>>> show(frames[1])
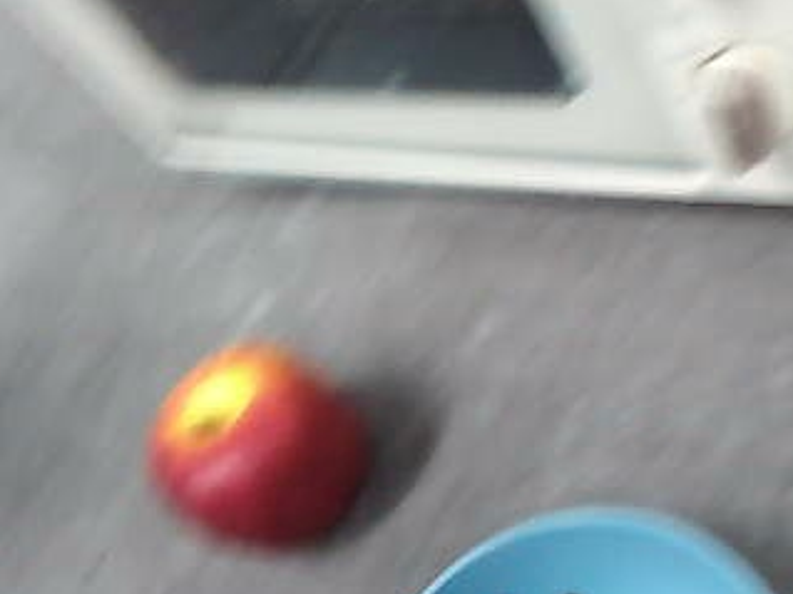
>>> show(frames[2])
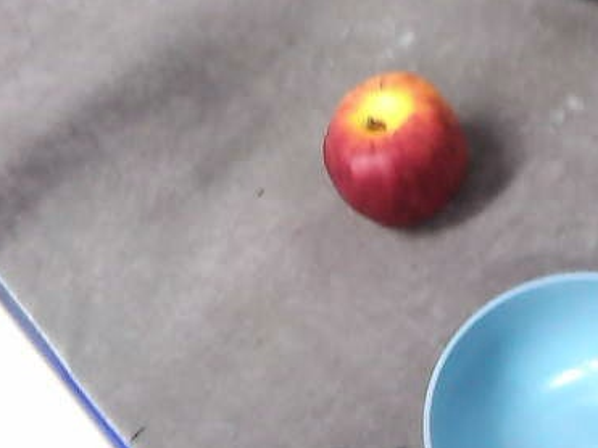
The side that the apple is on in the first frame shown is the left.
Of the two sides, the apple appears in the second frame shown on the right.
